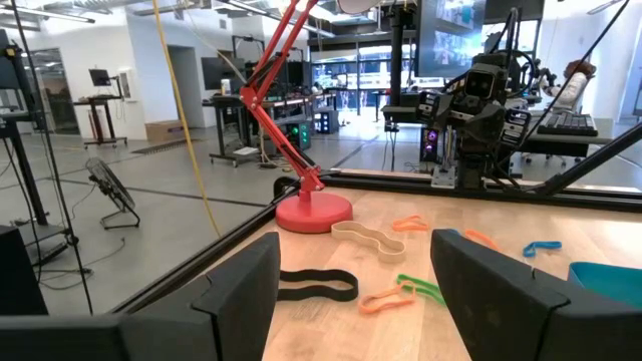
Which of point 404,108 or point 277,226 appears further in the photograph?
point 404,108

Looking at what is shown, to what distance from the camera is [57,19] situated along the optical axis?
16.277 feet

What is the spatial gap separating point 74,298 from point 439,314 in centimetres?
196.5

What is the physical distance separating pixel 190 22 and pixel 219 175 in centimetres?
305.5

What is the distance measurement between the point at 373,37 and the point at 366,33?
0.442 feet

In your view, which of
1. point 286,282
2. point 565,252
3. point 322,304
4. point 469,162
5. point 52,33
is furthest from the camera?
point 52,33

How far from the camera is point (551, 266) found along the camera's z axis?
43.9 cm

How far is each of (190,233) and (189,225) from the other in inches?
6.24

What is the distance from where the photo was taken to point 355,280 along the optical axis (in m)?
0.402

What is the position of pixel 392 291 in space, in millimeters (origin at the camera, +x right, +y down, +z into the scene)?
(84, 130, 393)

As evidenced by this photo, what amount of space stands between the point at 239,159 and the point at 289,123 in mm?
874

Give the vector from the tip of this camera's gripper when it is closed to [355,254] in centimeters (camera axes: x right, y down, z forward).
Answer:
(3.7, 8.5, 37.5)

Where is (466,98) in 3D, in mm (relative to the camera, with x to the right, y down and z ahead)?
(242, -144, 548)

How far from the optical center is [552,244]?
19.30 inches

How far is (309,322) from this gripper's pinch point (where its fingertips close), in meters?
0.274

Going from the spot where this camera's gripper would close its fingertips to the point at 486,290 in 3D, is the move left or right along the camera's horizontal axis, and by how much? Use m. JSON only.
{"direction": "right", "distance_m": 0.028}

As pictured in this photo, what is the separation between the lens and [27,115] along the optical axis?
1923mm

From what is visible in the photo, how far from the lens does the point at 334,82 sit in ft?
15.958

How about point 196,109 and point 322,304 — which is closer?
point 322,304

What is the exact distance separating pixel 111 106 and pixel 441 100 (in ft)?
20.000

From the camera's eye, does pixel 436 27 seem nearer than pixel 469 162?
No

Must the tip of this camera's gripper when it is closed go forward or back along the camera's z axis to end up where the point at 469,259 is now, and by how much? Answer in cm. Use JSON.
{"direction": "back", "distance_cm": 2.8}

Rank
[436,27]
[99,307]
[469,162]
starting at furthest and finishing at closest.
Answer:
1. [99,307]
2. [436,27]
3. [469,162]

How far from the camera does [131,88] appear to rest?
530.3 cm

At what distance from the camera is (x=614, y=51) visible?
3998 mm

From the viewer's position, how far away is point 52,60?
5.048 m

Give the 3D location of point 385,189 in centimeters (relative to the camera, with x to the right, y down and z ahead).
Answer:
(14.5, 1.2, 76.5)
